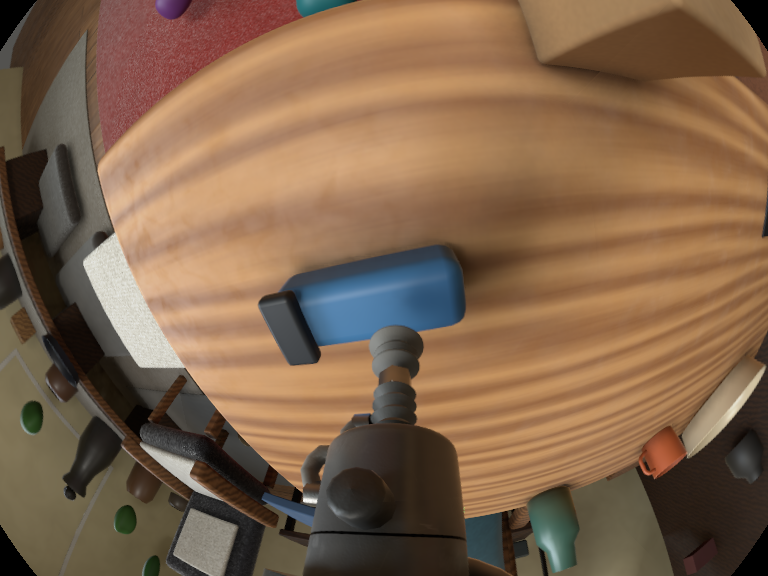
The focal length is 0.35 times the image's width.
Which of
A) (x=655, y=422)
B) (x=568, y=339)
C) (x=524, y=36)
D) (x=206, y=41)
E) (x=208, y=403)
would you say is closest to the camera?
(x=524, y=36)

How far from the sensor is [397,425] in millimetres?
64

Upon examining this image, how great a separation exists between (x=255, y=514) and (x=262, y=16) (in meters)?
2.245

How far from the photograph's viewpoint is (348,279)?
0.167 metres

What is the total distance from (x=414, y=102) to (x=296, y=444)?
42.5 cm

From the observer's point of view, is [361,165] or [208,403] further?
[208,403]

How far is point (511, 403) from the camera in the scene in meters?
0.272

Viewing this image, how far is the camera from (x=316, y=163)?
16.9 cm

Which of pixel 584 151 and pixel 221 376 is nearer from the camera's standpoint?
pixel 584 151

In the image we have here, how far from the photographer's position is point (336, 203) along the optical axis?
18.2cm

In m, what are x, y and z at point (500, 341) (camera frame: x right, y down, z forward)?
(0.107, 0.049, 0.230)

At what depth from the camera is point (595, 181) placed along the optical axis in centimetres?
15.7

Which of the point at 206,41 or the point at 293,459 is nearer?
the point at 293,459

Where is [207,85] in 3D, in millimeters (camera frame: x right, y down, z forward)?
(-137, -157, 137)

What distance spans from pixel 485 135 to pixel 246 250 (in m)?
0.200

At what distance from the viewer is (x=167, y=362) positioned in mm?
677

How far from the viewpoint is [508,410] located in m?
0.278

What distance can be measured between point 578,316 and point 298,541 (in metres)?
2.502

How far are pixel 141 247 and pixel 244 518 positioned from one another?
5.715 ft

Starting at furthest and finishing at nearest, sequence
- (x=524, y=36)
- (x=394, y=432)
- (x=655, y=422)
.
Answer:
(x=655, y=422), (x=524, y=36), (x=394, y=432)

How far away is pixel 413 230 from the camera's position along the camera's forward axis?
0.189 metres

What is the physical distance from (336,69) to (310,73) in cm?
1.8

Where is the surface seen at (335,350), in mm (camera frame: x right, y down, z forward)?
(-45, 58, 244)
